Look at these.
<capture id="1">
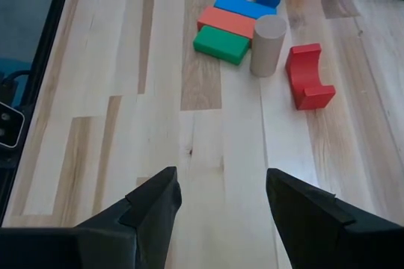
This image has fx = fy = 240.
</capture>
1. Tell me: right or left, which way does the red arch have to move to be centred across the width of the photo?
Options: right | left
left
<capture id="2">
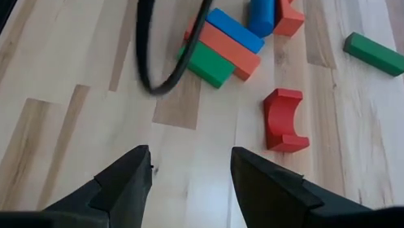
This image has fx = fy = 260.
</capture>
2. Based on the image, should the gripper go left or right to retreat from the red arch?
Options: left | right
left
